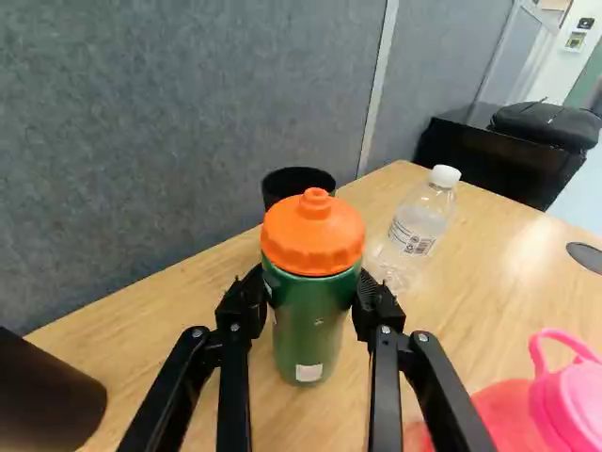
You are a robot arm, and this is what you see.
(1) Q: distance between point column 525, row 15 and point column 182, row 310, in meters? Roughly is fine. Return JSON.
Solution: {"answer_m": 1.71}
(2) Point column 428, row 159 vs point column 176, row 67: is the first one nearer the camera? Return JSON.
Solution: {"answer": false}
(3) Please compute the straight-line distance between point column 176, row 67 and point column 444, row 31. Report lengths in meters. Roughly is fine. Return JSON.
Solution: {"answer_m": 0.72}
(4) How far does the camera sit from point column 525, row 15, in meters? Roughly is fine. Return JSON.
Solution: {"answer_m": 0.94}
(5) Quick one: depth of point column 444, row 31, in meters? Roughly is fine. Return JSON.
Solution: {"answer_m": 0.60}
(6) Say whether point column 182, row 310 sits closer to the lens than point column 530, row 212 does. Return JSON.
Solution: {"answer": true}
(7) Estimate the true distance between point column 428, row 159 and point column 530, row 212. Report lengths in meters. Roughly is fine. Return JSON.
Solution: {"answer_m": 0.39}
